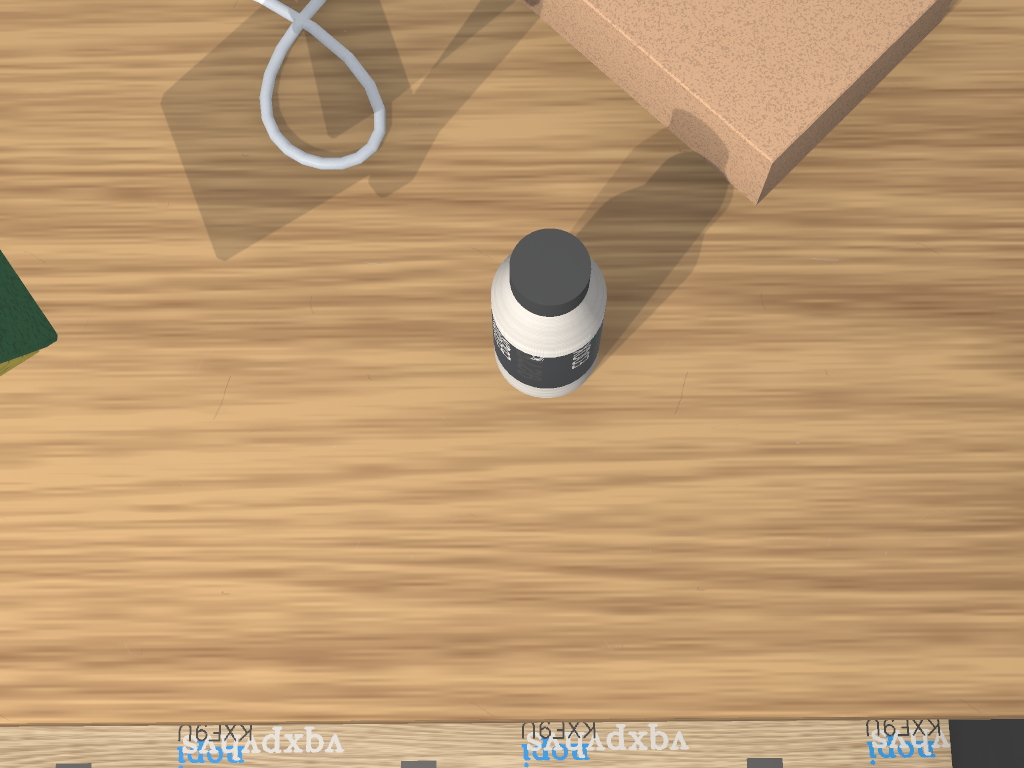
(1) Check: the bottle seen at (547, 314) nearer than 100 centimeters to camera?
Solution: Yep
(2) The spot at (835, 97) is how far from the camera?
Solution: 62 centimeters
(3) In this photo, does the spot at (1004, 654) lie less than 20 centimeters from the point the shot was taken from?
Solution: Nope
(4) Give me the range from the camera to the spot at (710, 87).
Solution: 62 centimeters
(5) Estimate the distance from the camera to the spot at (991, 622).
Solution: 61 centimeters
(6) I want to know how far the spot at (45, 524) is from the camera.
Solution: 62 centimeters
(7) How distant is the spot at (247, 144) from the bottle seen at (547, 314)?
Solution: 19 centimeters
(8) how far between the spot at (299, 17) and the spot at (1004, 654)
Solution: 41 centimeters
